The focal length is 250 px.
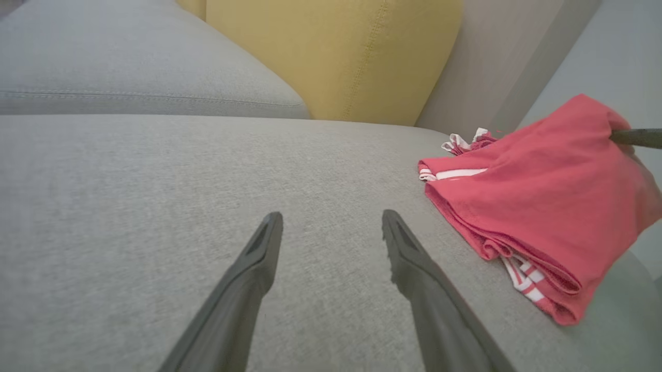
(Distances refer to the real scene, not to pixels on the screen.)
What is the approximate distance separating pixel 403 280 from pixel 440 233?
0.471 ft

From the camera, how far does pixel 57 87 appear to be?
312 mm

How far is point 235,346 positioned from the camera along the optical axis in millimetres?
60

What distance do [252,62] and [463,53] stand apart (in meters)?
0.53

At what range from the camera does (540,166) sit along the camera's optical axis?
0.755 ft

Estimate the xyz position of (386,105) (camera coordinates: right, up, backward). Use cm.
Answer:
(13.5, 22.5, -61.6)

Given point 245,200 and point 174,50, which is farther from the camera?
point 174,50

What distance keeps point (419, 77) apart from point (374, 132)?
0.33 meters

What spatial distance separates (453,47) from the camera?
0.64 m

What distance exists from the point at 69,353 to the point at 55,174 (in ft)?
0.38

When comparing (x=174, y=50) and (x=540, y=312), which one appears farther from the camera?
(x=174, y=50)

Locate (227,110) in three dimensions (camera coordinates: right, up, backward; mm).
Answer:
(-185, 155, -451)

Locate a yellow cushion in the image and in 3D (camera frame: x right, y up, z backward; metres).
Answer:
(331, 51), at (0.001, 0.323, -0.557)

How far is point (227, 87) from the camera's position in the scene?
18.18 inches

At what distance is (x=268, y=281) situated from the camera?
82mm

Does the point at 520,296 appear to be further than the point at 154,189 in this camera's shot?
Yes

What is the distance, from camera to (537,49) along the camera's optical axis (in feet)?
1.68

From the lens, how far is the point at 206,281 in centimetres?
11.9
